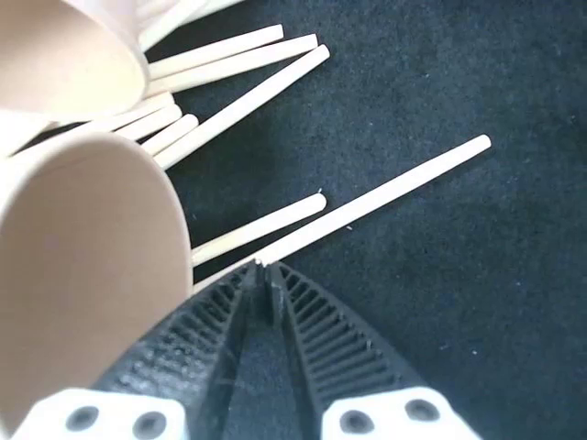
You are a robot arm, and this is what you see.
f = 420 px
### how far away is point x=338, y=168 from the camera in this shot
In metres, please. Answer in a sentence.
The range from the camera to point x=338, y=168 is 0.132m.

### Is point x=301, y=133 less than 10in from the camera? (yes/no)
yes

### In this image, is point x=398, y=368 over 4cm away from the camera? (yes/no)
yes

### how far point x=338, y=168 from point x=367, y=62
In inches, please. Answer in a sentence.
The estimated distance from point x=367, y=62 to point x=338, y=168 is 1.4in.

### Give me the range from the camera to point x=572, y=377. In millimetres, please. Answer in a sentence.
The estimated depth of point x=572, y=377 from the camera is 121mm.

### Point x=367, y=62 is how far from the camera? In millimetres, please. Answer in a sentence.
The range from the camera to point x=367, y=62 is 132mm.

